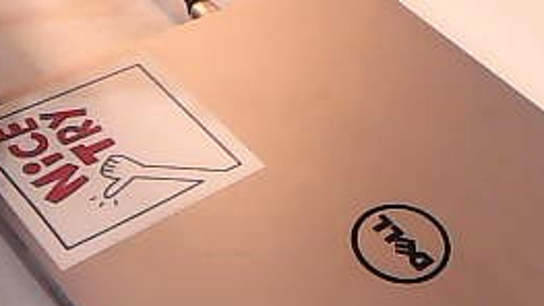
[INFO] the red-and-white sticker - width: 88 mm
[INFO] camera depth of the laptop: 380 mm
